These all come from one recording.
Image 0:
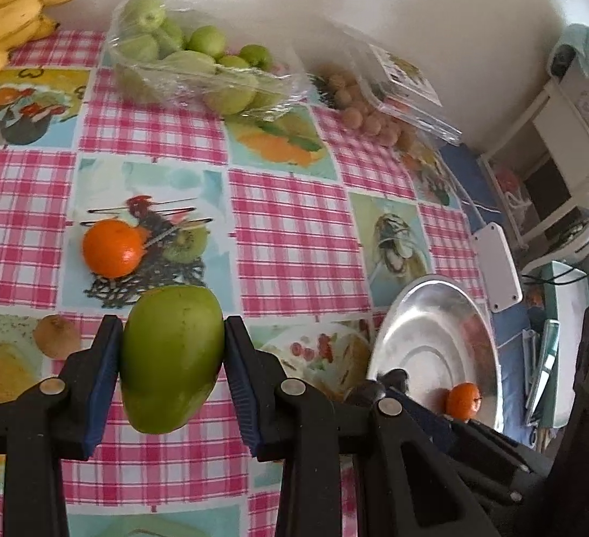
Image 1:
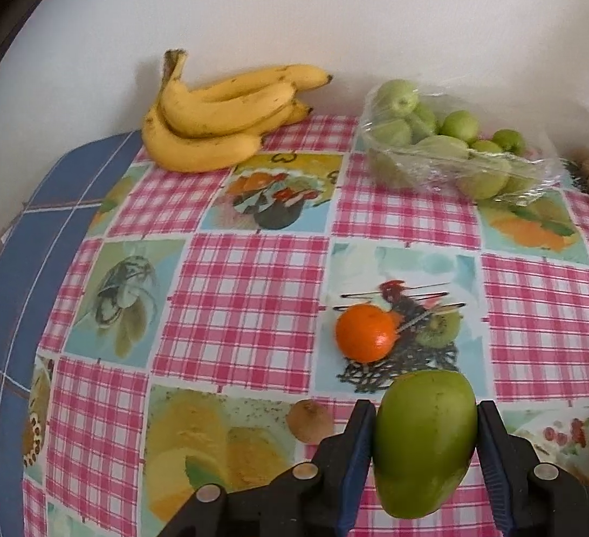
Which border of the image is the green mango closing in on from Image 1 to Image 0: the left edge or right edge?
Left edge.

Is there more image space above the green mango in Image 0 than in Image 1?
No.

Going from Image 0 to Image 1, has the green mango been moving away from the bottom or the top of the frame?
The top.

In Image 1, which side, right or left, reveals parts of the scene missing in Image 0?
Left.

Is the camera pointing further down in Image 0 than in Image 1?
Yes.

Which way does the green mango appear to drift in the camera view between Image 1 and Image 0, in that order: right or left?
Left.

